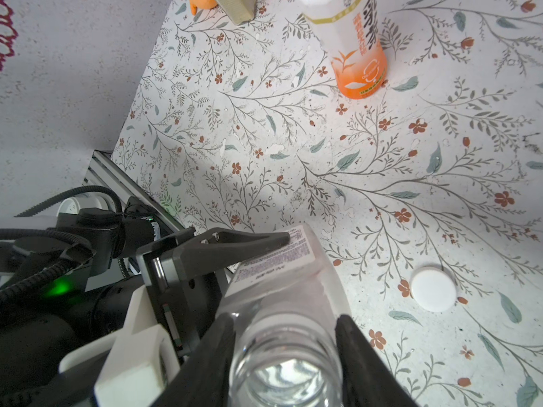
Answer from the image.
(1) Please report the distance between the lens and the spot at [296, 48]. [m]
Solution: Roughly 0.336 m.
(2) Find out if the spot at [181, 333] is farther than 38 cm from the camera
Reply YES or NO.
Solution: NO.
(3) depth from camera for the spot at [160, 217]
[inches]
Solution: Roughly 17.5 in.
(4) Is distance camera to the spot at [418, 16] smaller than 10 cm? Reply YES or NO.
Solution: NO.
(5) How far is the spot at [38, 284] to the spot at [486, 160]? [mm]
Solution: Roughly 404 mm.
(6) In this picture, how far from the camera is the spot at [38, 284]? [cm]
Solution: Roughly 18.4 cm.
